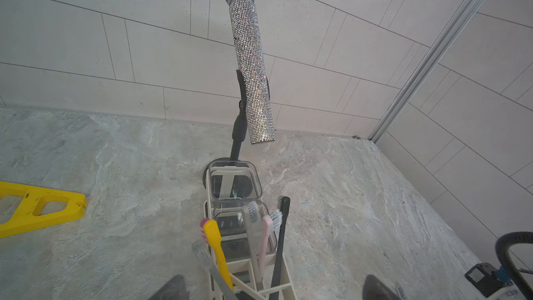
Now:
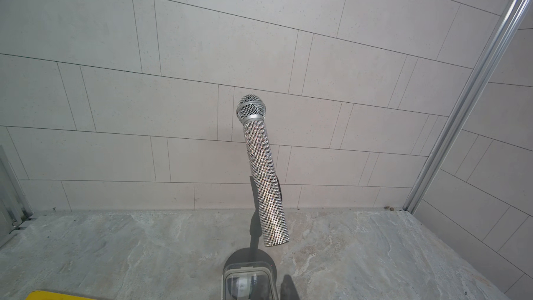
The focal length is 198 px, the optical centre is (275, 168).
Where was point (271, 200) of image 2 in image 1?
[259, 96]
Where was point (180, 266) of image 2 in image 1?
[157, 169]
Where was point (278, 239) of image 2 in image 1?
[264, 134]
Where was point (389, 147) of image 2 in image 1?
[370, 74]
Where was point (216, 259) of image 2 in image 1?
[194, 165]
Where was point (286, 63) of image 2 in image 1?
out of view
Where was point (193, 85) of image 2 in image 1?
out of view
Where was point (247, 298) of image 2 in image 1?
[228, 196]
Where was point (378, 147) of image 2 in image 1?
[361, 72]
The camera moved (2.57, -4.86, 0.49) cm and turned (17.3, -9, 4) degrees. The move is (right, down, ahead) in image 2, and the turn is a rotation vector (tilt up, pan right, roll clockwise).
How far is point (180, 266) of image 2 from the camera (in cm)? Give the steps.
Same point in image 1: (157, 169)
Lens distortion: small, but non-square pixels can throw off triangulation
Depth ≈ 40.7 cm
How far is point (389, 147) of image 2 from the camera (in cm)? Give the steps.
Same point in image 1: (370, 74)
Lens distortion: small, but non-square pixels can throw off triangulation
Depth ≈ 62.6 cm
